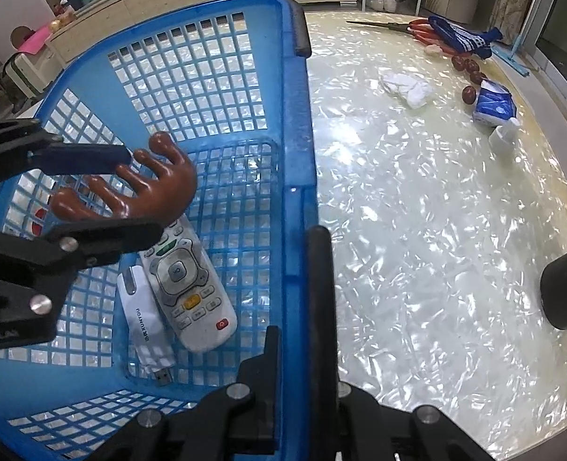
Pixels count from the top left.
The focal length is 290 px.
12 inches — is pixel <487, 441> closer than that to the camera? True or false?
true
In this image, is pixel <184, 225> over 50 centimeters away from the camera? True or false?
false
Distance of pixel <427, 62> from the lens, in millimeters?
Pixel <427, 62> sits 293 millimeters from the camera.
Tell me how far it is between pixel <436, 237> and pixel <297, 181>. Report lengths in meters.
Straight-line distance, pixel <436, 237> to pixel <297, 181>: 0.173 meters.
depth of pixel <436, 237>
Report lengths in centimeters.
The depth of pixel <436, 237> is 20.4 centimeters.
